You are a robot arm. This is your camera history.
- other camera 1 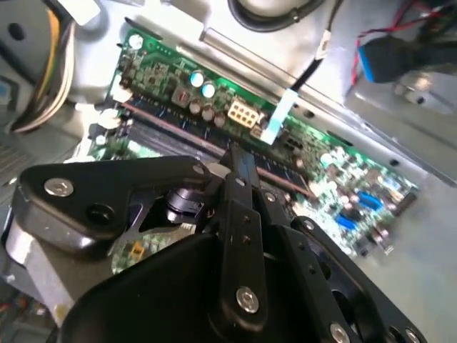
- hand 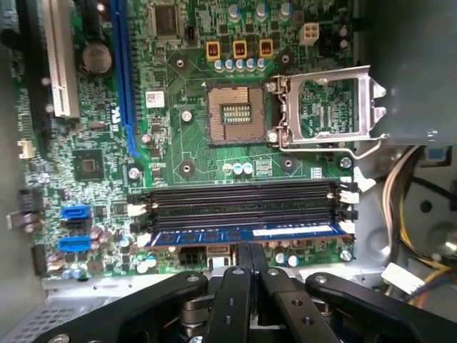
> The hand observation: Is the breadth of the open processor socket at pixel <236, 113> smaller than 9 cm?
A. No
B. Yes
B
